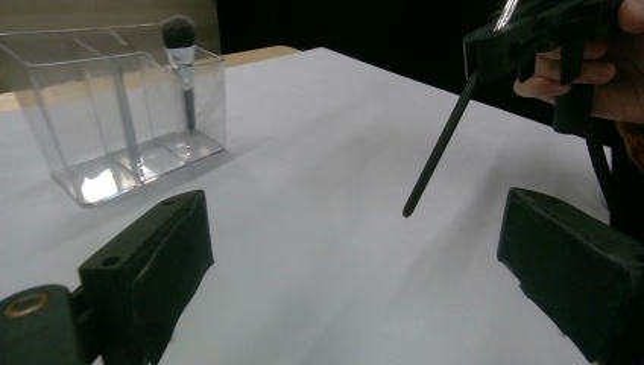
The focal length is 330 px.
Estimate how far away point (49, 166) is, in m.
0.239
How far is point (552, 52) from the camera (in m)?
0.230
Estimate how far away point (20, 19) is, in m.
1.092
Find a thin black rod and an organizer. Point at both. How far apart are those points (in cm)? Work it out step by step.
Thin black rod: pixel (465, 95), depth: about 18.7 cm
Organizer: pixel (97, 85), depth: about 19.8 cm
Difference across the image: about 21.8 cm
Depth difference = 19.8 - 18.7 = 1.1 cm
Distance = sqrt(difference across the image^2 + depth difference^2) = sqrt(21.8^2 + 1.1^2) = 21.8 cm
